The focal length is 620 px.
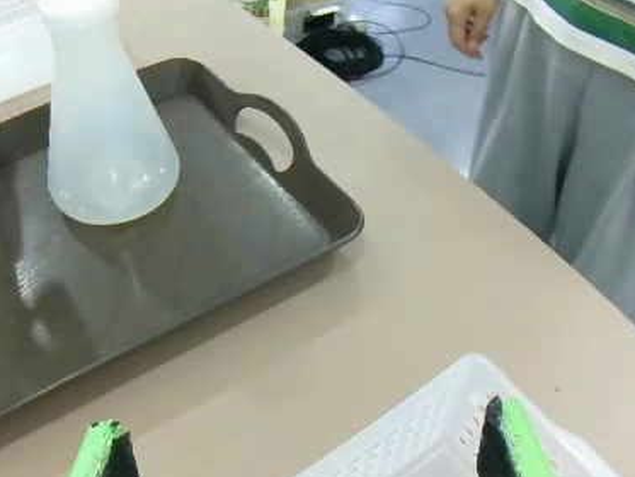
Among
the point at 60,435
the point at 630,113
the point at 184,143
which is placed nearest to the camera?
the point at 60,435

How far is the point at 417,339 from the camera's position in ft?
1.311

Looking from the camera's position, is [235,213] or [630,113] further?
[630,113]

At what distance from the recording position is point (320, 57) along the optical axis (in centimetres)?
226.2

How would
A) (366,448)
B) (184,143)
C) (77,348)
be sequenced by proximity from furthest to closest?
(184,143) > (77,348) > (366,448)

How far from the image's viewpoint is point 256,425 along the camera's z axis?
1.156ft

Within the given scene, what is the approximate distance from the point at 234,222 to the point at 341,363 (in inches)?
5.53

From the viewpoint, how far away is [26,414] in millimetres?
345

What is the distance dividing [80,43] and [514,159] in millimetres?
682

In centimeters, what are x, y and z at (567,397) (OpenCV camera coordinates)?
(16.5, 10.2, 37.2)

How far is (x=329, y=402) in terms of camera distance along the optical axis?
365 mm

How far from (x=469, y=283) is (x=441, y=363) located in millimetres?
73

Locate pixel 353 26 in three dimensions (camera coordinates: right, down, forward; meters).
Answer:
(0.145, -0.844, 2.359)

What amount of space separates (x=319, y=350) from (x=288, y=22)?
2076 mm

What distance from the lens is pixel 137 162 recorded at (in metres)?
0.432

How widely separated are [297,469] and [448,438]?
0.091 metres

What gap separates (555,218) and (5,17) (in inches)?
32.67

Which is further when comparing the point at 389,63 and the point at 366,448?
the point at 389,63

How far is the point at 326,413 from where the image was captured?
1.183 ft

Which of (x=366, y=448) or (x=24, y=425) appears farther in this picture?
(x=24, y=425)

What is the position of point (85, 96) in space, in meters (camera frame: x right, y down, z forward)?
(-0.152, -0.096, 0.383)

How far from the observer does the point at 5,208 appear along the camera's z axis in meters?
0.461

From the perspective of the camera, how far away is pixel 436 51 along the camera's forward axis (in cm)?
242.0
